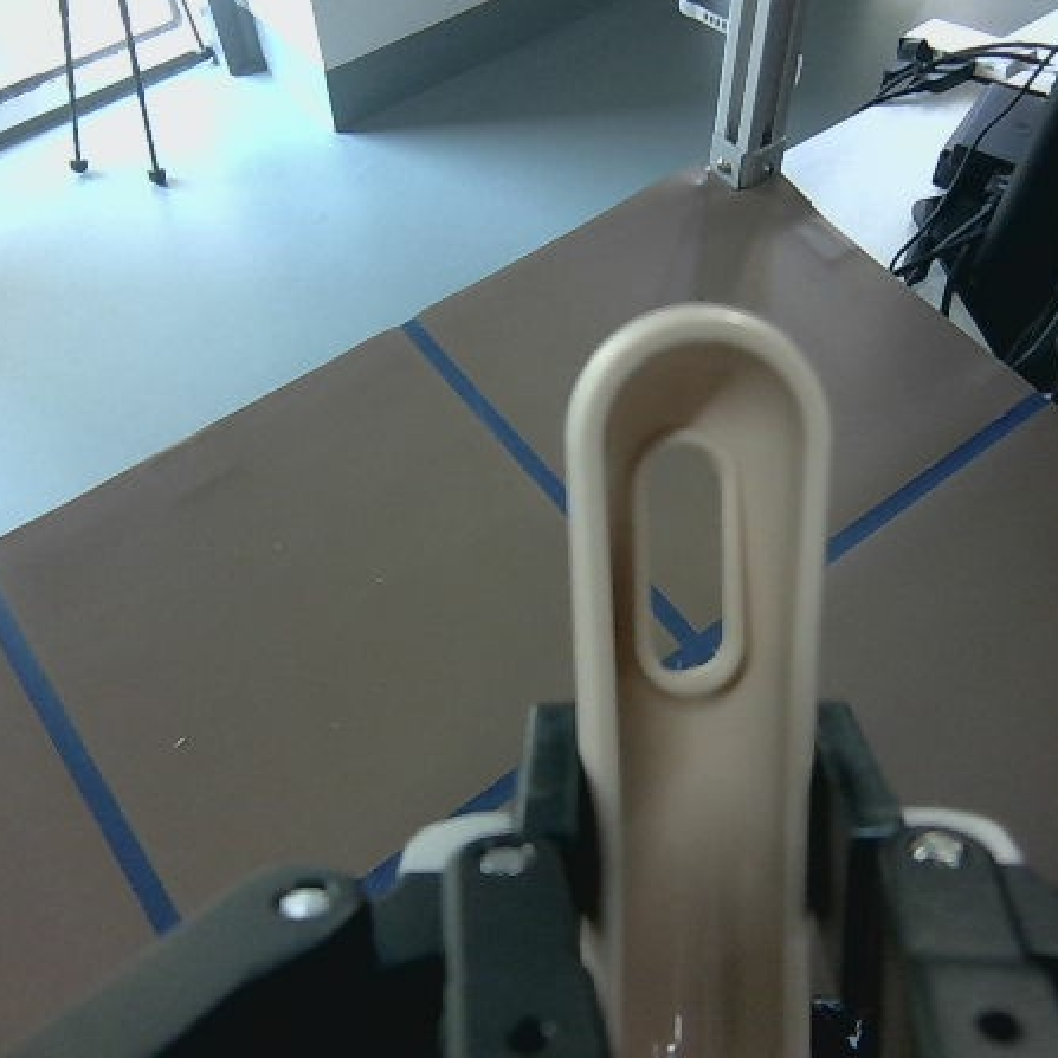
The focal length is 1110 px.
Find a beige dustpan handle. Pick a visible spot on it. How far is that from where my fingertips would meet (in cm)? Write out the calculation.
Where the fingertips would meet: at (692, 755), depth ≈ 15.9 cm
Beige dustpan handle: at (697, 756), depth ≈ 15.1 cm
Forward = object depth - fingertip depth = 15.1 - 15.9 = -0.8 cm
Right of the fingertips ≈ 0.0 cm
Down from the fingertips ≈ -0.2 cm
Total distance = sqrt(forward^2 + right^2 + down^2) = sqrt((-0.8)^2 + 0.0^2 + (-0.2)^2) = 0.8 cm
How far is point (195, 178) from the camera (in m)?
1.78
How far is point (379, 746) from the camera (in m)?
0.46
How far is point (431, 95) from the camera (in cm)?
191.1
